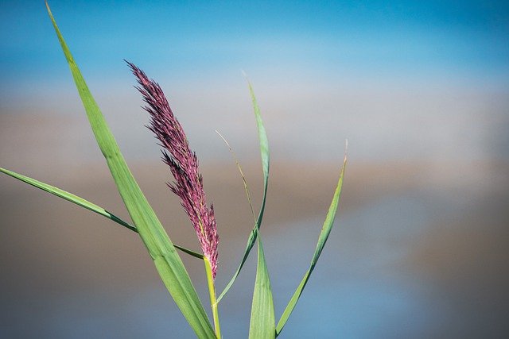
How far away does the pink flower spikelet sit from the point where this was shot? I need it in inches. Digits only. 38.2
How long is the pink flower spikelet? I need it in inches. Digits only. 9.8
